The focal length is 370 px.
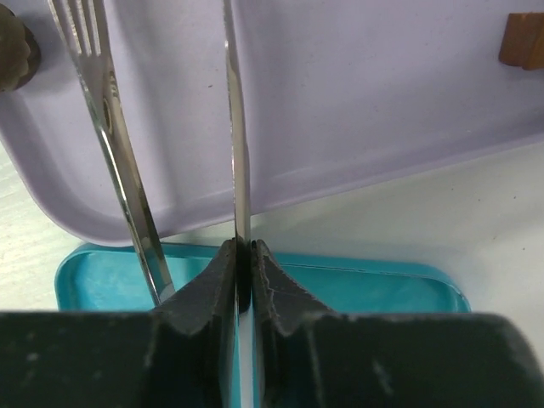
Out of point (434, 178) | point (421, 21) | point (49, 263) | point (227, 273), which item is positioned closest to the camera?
point (227, 273)

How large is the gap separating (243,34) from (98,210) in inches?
3.75

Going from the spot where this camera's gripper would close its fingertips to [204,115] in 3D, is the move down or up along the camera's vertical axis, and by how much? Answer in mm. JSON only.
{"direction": "up", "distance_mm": 51}

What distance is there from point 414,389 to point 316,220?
126 millimetres

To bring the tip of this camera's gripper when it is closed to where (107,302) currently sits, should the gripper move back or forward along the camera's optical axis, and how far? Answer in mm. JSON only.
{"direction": "forward", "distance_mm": 25}

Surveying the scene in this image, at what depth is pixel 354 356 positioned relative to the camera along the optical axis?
32 mm

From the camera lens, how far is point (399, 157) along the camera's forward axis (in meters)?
0.143

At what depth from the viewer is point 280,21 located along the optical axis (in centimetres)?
12.7

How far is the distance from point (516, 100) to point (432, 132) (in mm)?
29

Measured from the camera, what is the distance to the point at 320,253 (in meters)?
0.162

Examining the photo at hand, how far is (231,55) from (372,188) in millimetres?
74

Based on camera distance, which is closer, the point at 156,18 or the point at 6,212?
the point at 156,18

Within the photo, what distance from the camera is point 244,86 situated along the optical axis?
13.5 centimetres

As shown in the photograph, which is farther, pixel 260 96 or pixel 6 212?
pixel 6 212

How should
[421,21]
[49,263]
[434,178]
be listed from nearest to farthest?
[421,21] < [434,178] < [49,263]

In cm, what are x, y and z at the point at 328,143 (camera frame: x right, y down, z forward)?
(2.1, -2.3, 14.2)

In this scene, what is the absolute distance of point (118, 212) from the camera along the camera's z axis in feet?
0.515

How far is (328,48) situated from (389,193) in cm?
6.1

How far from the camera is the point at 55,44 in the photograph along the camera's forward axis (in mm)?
132

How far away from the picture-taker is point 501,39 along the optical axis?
0.127 meters

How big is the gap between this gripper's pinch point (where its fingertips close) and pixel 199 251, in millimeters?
23

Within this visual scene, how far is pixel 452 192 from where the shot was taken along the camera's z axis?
0.150 m

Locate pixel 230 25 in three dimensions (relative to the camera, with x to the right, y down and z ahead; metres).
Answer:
(-0.014, -0.062, 0.127)

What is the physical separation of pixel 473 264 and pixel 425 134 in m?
0.063

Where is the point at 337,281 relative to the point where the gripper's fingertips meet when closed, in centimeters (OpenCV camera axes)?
(4.0, 1.7, 1.6)

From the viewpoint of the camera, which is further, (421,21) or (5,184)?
(5,184)

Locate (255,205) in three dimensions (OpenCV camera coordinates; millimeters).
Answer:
(-7, 1, 151)
